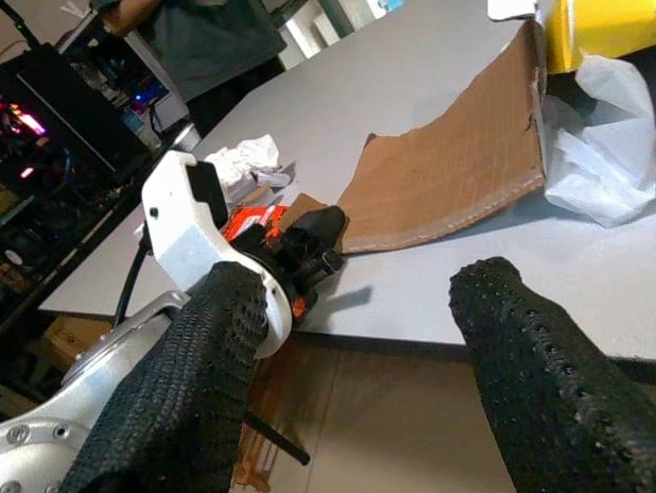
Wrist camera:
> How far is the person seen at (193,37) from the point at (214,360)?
approximately 113.4 cm
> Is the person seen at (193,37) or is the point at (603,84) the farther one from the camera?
the person seen at (193,37)
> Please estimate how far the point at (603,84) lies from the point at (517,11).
approximately 5.6 cm
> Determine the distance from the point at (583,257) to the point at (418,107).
approximately 23.7 cm
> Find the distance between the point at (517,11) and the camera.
approximately 19.4 cm
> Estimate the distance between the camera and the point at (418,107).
approximately 37.2 cm
